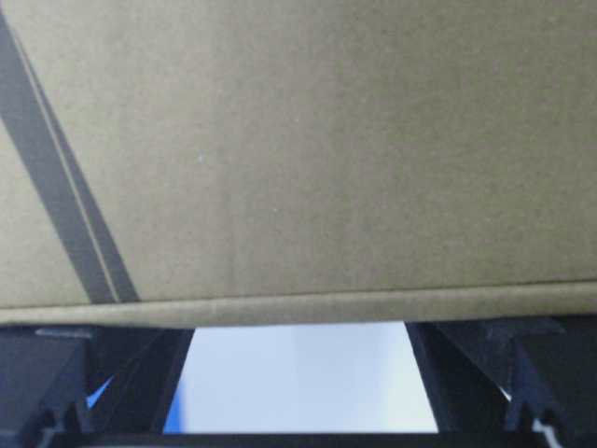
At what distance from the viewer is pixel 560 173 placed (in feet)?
0.29

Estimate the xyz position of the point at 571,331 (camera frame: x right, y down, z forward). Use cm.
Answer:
(4.1, 1.5, 8.9)

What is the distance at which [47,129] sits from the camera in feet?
0.28

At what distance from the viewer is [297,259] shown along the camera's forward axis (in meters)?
0.09

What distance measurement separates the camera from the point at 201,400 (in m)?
0.36

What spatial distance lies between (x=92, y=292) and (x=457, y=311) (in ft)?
0.19

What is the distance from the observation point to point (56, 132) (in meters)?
0.09

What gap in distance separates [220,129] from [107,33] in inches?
0.77

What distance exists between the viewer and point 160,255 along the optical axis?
0.09m

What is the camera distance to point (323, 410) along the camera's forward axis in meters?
0.36

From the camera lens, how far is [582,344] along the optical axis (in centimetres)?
8.6

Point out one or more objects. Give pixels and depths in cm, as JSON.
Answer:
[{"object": "box", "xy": [308, 140], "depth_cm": 8.6}]

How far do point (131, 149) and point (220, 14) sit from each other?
0.02 meters

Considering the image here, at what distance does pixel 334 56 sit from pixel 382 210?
23 mm

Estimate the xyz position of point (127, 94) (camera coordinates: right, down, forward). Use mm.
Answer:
(-23, -19, 84)
